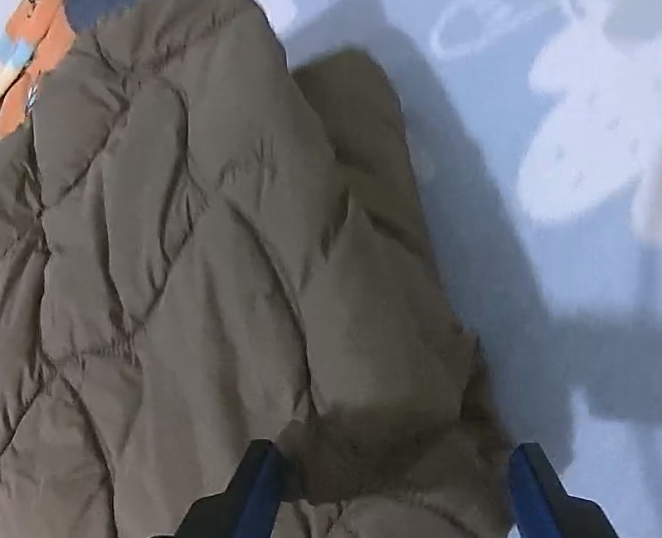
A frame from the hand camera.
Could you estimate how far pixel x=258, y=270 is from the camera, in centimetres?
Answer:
About 15.0 centimetres.
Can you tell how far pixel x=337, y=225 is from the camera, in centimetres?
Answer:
Roughly 14.7 centimetres from the viewpoint.
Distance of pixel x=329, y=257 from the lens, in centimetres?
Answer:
It's 14.3 centimetres away.
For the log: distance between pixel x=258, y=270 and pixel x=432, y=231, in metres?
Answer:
roughly 0.086 metres
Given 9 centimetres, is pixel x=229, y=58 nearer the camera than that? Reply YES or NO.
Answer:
NO
